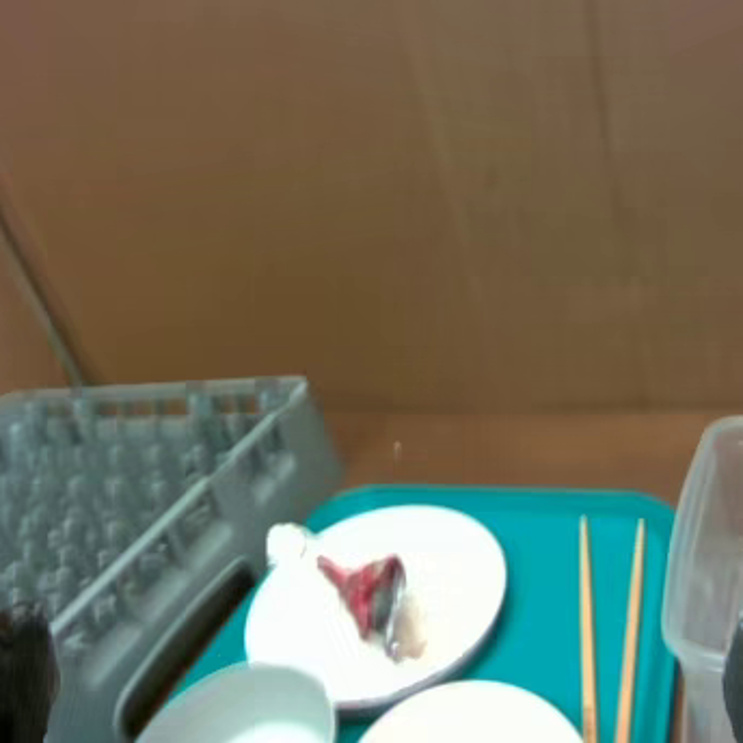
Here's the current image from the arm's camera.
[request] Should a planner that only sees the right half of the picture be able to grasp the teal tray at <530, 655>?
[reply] yes
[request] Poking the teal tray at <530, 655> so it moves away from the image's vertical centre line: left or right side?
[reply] left
